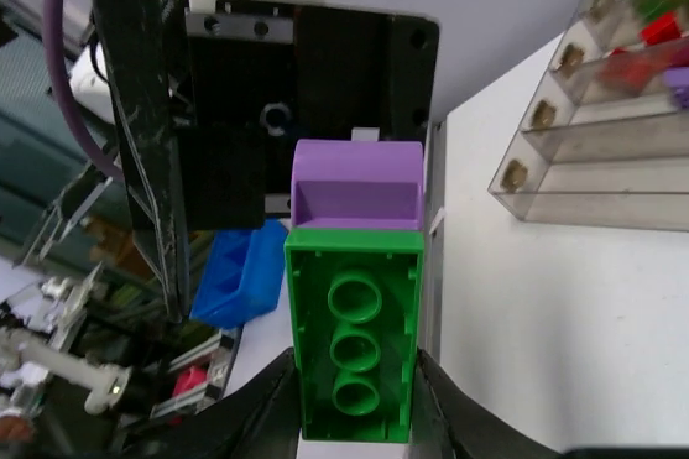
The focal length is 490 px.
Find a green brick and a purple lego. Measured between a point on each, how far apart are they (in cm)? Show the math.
Green brick: pixel (353, 278), depth ≈ 11.6 cm
Purple lego: pixel (348, 183), depth ≈ 12.0 cm
Difference in the image plane ≈ 2.4 cm
Depth difference = 12.0 - 11.6 = 0.4 cm
Straight-line distance = sqrt(difference in the image plane^2 + depth difference^2) = sqrt(2.4^2 + 0.4^2) = 2.4 cm
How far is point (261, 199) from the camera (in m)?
0.231
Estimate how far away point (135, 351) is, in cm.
250.3
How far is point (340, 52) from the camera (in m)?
0.209
